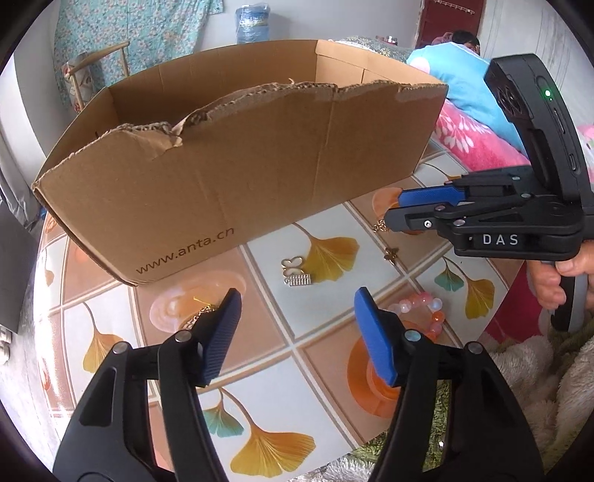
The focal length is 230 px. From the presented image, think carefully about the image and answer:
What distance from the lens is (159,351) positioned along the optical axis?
61 mm

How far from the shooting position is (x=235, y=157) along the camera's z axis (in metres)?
0.106

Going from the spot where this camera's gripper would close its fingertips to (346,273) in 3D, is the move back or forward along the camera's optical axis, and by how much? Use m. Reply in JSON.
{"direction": "forward", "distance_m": 0.027}

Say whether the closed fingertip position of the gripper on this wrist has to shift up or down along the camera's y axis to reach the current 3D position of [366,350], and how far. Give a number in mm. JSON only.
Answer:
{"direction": "down", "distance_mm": 37}

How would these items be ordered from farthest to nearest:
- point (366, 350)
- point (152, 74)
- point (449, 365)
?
point (152, 74), point (366, 350), point (449, 365)

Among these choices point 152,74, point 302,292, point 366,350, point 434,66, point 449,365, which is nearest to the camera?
point 449,365

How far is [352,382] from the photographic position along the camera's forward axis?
114 millimetres

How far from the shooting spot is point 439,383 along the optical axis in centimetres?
10.8

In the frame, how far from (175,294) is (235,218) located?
0.071 meters

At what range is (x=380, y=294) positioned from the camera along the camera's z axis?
149 millimetres

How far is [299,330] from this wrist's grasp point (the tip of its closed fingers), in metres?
0.024

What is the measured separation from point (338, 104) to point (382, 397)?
0.570 feet

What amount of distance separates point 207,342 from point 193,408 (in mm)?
30

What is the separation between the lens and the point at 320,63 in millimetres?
265

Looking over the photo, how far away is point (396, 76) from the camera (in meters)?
0.182

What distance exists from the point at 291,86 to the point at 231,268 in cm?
12.3

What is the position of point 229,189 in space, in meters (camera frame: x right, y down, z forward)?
(-0.039, -0.026, 0.120)

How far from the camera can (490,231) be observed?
0.277ft

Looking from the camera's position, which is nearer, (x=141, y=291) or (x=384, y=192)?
(x=141, y=291)

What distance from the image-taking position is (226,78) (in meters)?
0.233

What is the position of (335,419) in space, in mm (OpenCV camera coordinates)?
(21, 106, 100)

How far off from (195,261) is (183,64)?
239 mm

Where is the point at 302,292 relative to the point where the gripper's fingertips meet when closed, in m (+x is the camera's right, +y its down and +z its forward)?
(0.002, 0.002, 0.018)

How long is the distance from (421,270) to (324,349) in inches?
3.84

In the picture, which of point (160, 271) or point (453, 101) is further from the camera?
point (453, 101)

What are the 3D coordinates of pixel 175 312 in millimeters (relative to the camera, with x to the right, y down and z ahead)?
(-85, 52, 134)

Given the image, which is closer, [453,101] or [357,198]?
[357,198]
